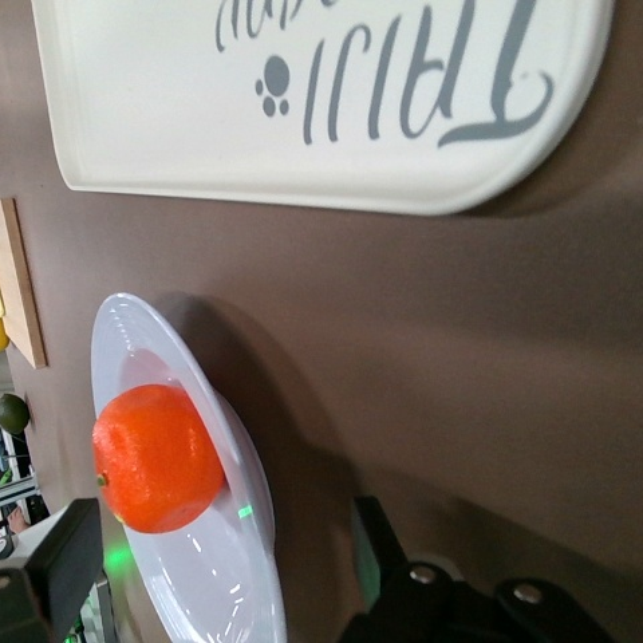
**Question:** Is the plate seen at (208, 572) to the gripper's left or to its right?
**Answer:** left

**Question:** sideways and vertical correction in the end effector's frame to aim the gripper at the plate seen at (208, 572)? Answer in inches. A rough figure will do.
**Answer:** left: 1, down: 4

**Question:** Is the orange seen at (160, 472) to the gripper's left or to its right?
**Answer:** left

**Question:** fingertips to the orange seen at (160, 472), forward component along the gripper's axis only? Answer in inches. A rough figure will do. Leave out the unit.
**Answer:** 3

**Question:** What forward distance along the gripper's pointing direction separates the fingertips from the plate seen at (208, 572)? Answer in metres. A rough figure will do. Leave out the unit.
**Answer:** 0.12

